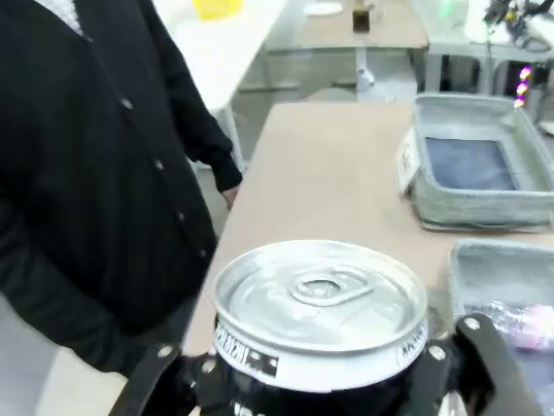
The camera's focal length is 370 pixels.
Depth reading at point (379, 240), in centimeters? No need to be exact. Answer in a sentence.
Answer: I'd say 53 cm.
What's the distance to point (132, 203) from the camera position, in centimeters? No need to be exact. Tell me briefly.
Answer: Looks like 51 cm.
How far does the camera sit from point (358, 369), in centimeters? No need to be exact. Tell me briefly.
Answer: 8 cm from the camera.
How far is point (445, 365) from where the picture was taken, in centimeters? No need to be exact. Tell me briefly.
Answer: 9 cm.
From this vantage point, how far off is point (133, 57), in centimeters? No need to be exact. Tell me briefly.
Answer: 47 cm, roughly.
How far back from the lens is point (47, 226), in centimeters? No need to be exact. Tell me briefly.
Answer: Maybe 41 cm.
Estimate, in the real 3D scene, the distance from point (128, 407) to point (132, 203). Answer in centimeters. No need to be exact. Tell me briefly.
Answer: Looks like 46 cm.
